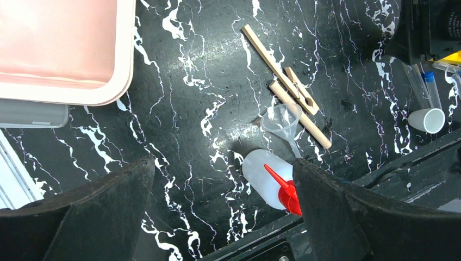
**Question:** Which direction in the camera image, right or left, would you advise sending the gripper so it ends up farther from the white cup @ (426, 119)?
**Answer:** Left.

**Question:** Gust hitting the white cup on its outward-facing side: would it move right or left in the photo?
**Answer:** Left.

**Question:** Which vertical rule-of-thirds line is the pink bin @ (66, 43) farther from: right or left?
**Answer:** Right.

